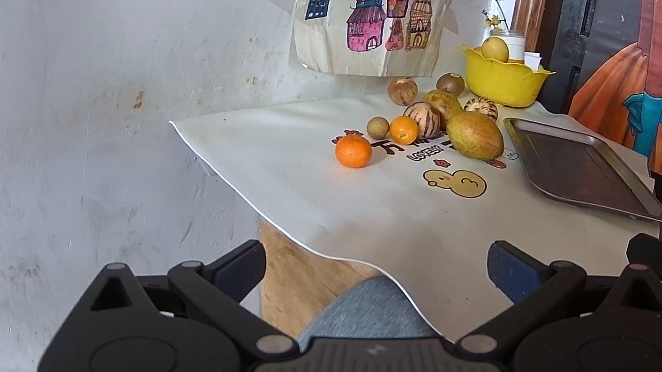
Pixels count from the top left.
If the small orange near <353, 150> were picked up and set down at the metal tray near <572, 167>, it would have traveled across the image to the right.
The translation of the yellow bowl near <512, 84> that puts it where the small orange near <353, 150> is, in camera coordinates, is 0.30 metres to the left, 0.15 metres down and 0.35 metres back.
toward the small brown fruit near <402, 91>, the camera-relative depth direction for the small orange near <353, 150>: farther
